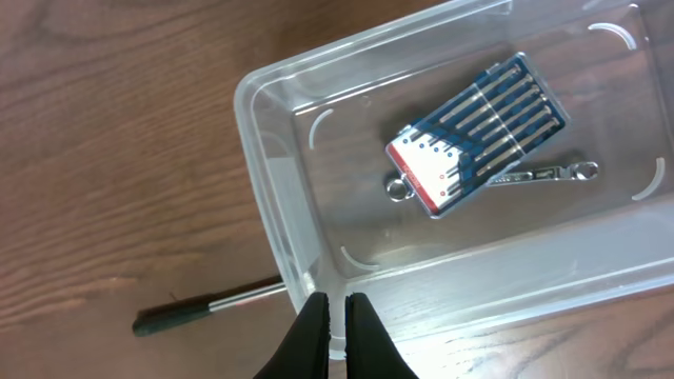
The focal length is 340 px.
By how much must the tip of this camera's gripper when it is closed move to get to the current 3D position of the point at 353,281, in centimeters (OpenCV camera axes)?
(1.3, 4.8, 21.1)

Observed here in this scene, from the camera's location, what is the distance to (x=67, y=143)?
0.321 m

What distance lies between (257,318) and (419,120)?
0.229 m

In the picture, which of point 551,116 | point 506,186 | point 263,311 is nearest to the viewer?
point 551,116

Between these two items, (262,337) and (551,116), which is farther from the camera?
(262,337)

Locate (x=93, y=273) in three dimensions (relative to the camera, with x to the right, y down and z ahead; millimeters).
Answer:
(-241, 82, 331)

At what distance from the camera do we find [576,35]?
0.883 ft

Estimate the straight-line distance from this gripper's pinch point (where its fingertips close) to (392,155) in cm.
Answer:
19.4

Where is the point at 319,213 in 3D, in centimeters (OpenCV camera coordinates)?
(-1.8, 2.1, 30.2)

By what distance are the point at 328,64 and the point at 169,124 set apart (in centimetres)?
18.2

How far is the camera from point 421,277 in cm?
29.9

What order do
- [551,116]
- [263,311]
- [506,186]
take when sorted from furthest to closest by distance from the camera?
[263,311] → [506,186] → [551,116]

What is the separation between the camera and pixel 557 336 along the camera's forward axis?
11.52 inches

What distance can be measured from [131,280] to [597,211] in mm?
423

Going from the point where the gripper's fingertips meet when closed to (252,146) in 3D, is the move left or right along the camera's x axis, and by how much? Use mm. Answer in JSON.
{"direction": "left", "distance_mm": 53}

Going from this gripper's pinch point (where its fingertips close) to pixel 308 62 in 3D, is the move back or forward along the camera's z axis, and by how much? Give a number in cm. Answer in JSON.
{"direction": "forward", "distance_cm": 10.4}

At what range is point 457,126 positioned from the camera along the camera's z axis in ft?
0.882

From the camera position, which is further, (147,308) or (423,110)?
(147,308)

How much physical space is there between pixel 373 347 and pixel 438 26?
192 millimetres

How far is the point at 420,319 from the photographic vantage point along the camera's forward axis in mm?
303

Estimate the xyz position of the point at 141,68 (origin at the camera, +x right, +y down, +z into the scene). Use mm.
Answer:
(-179, -110, 307)

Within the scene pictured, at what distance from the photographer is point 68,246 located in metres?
0.331

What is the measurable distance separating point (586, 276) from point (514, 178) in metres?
0.104

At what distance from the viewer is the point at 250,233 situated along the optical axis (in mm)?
311

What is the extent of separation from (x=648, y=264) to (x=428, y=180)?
19.8 cm

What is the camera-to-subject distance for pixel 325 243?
1.000 feet
